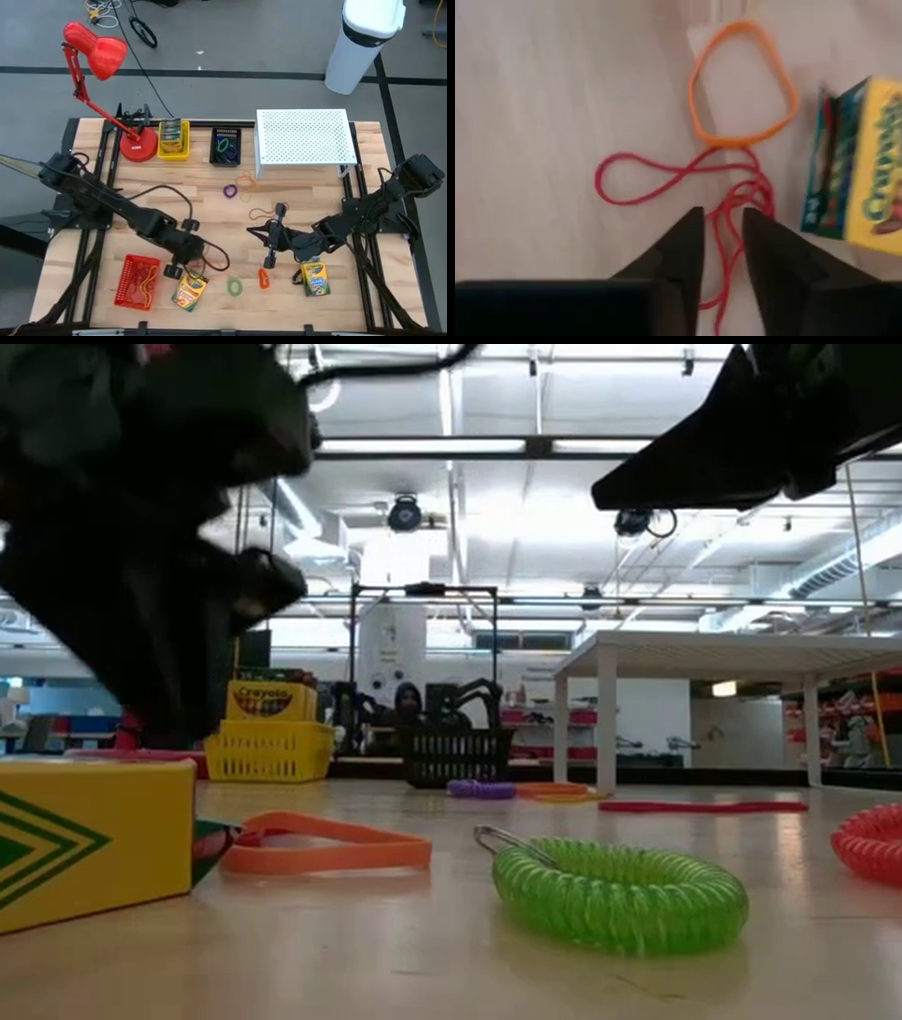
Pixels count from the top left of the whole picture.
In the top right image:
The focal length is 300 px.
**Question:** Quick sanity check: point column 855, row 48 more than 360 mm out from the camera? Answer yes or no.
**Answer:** No

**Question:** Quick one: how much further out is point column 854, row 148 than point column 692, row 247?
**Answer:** Approx. 46 mm

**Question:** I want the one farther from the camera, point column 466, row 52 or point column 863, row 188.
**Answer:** Point column 466, row 52

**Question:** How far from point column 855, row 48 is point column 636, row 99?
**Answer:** Approx. 117 mm

